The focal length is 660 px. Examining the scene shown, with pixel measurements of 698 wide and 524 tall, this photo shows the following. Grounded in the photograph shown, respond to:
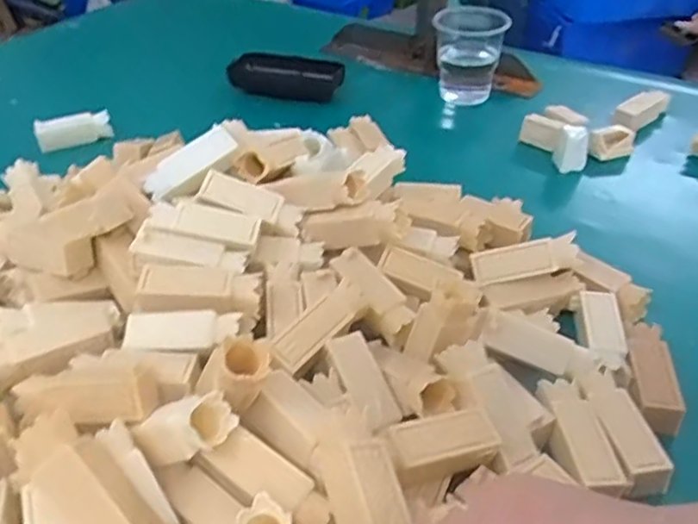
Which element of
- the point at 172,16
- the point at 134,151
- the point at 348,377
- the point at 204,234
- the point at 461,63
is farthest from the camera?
the point at 172,16

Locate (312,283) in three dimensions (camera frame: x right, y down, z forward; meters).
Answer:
(-0.020, 0.012, 0.361)

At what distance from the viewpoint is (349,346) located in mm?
322

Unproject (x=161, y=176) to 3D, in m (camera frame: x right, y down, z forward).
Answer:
(-0.112, -0.051, 0.396)

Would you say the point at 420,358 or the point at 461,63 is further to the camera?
the point at 461,63

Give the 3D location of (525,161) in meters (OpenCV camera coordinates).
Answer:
(0.146, -0.083, 0.549)

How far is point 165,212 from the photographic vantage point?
366 mm

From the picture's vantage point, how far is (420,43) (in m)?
0.69

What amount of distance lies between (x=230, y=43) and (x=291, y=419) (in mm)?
909

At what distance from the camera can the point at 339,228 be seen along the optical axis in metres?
0.38

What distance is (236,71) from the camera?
66.7cm

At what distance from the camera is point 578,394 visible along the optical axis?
12.84 inches

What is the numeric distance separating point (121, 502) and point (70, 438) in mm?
31

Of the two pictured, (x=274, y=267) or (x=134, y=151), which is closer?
(x=274, y=267)

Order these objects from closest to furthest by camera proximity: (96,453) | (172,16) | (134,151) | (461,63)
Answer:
(96,453) < (134,151) < (461,63) < (172,16)

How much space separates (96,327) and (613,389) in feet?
0.85

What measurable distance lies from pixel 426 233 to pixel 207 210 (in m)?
0.13

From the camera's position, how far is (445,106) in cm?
62.7

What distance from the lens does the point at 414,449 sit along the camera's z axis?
274mm

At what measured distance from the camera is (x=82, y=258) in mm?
369

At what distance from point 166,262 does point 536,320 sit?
20.4cm

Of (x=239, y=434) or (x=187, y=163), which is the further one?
(x=187, y=163)
